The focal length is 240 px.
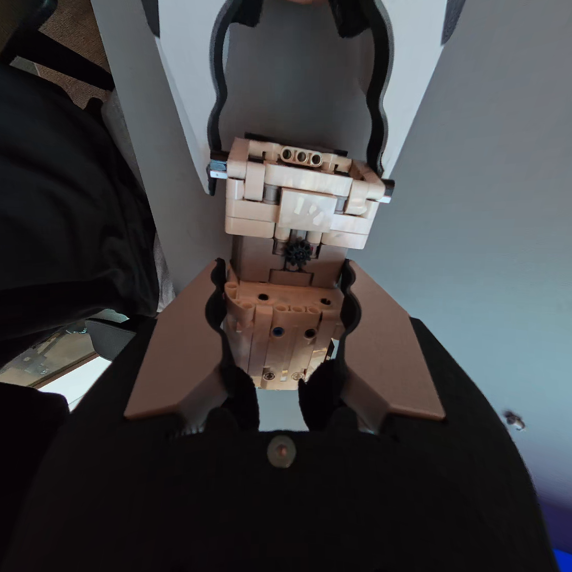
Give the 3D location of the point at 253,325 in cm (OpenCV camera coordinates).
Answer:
(-1.6, 1.9, 11.3)

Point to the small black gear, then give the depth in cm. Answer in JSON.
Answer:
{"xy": [297, 254], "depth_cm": 11.6}

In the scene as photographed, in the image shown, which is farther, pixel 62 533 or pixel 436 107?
pixel 436 107

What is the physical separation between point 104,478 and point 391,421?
0.213ft

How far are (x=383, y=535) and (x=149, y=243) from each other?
0.504 m

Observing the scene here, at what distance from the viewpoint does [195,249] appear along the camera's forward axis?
25.7cm

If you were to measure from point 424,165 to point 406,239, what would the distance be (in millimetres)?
47

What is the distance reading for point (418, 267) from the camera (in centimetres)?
17.4

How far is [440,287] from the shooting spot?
0.563 ft

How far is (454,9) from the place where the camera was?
0.084 m

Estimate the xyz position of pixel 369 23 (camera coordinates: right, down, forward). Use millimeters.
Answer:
(33, -105, 96)

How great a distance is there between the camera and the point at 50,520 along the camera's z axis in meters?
0.044

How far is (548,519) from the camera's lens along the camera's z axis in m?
0.192

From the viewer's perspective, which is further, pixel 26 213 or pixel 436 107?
pixel 26 213

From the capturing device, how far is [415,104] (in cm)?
10.4

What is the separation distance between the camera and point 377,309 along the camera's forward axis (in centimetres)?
9.4

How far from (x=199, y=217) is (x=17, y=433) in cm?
31.2

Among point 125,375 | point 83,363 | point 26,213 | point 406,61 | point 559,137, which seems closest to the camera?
point 125,375
